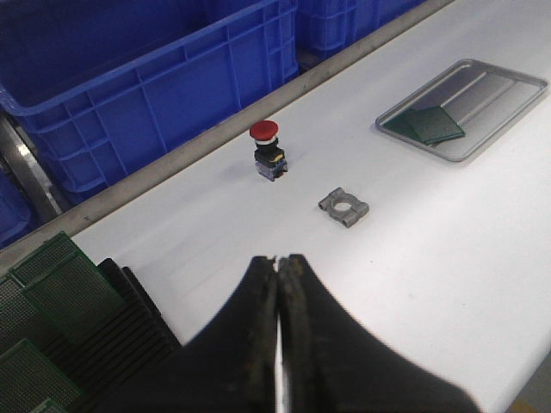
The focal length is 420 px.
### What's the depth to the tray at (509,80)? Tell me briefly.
Roughly 26.2 inches.

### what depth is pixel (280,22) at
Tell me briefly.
The depth is 24.8 inches.

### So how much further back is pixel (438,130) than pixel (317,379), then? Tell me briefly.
Something like 21.2 inches.

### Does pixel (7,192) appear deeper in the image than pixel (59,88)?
no

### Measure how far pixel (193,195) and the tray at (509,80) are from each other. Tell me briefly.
Around 20.4 inches.

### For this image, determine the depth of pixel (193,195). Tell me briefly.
I'd estimate 23.3 inches.

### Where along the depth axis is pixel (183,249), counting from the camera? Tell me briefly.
Its depth is about 20.6 inches.

